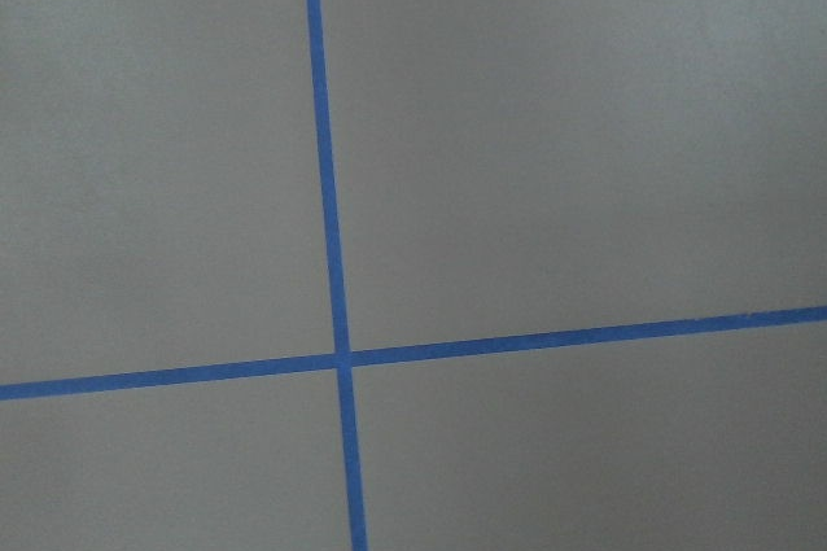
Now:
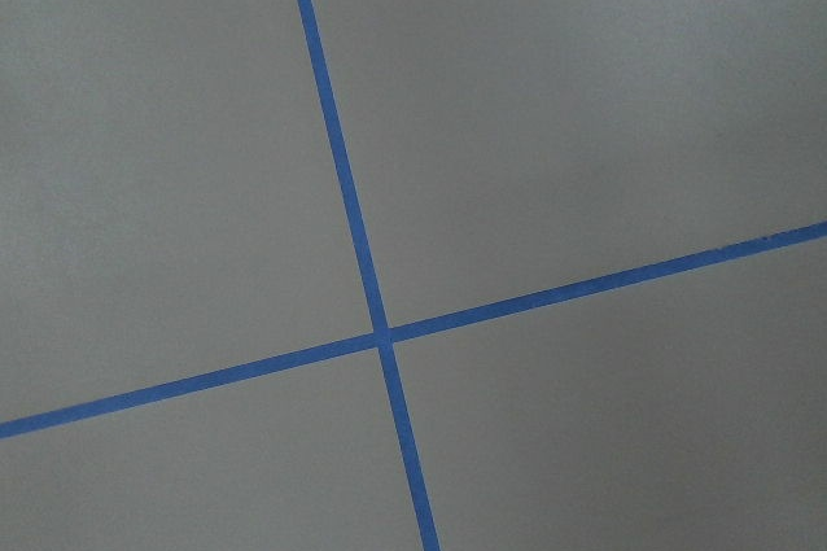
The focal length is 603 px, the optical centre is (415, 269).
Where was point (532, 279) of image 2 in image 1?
[501, 322]
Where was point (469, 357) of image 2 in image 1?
[427, 392]
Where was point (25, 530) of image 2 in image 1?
out of view
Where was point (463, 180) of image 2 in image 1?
[447, 213]
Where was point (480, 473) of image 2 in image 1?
[420, 512]
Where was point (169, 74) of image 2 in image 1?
[169, 64]
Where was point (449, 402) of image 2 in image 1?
[399, 435]
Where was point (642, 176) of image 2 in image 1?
[627, 235]
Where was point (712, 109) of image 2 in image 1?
[708, 176]
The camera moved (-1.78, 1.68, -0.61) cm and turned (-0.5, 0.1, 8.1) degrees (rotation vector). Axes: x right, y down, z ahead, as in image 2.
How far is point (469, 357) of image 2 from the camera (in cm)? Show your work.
Match in image 1: (427, 392)
Lens distortion: small
With the camera's turn undone = (427, 392) rotated by (0.5, -0.1, -8.1) degrees = (443, 384)
Parallax in y = 384 - 357 = 27 px
Pixels from centre = 384 - 269 = 115 px
Depth = (focal length * move down - pixels from centre * move ahead) / parallax = (603 * 1.68 - 115 * (-0.61)) / 27 = (1013.04 - (-70.15)) / 27 = 1083.19 / 27 = 40.1 cm
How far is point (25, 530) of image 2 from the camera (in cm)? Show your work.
Match in image 1: out of view, so can't triangulate
Depth by eye ≈ 38.1 cm
